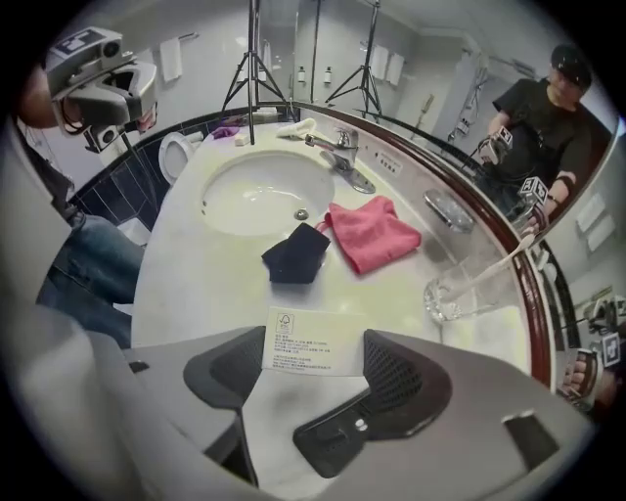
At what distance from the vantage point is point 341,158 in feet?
1.202

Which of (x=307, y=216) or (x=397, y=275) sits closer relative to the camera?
(x=397, y=275)

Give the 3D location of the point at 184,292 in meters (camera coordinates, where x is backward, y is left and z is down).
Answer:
(-0.171, 0.191, 0.056)

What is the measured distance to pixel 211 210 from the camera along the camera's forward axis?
352mm

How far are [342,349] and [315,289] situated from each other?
106 millimetres

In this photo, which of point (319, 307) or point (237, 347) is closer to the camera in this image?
point (237, 347)

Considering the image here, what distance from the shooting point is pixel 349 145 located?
0.332 metres

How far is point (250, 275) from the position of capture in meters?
0.199

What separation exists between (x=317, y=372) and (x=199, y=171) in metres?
0.575

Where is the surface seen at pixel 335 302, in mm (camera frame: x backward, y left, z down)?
(-190, -26, 65)

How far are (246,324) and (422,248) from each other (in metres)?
0.331

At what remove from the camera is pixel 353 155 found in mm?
362

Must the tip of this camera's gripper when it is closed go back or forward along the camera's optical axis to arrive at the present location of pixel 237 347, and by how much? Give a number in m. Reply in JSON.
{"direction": "back", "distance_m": 0.035}

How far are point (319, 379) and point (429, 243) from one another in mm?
322

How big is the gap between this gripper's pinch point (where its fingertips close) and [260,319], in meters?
0.091

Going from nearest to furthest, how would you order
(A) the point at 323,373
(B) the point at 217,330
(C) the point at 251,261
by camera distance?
(A) the point at 323,373 → (B) the point at 217,330 → (C) the point at 251,261

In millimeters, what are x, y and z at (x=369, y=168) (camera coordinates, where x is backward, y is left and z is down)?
(-421, -174, -274)

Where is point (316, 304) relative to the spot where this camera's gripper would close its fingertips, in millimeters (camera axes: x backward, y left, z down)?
(-80, -9, 13)

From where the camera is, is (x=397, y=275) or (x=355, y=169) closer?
(x=397, y=275)

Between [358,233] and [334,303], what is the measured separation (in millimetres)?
119

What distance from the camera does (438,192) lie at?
233mm

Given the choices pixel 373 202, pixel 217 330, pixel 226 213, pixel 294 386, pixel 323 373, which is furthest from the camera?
pixel 226 213

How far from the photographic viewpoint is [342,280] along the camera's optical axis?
0.684 ft

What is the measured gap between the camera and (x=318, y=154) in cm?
46.2

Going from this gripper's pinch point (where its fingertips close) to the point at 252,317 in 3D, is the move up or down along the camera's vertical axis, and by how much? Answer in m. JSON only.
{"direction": "down", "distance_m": 0.027}

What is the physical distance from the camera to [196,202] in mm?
279
